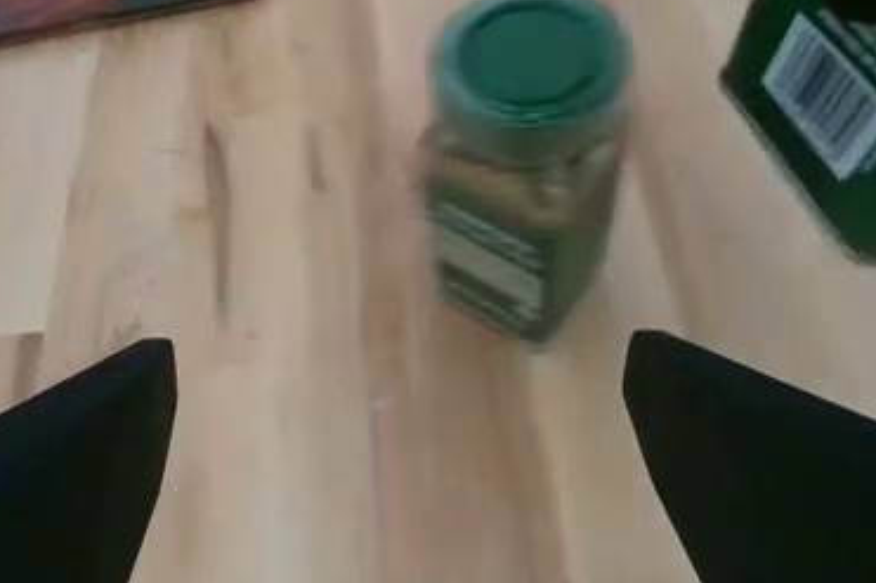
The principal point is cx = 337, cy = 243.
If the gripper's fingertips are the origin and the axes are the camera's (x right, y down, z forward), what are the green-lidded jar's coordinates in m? (0.033, -0.040, 0.069)
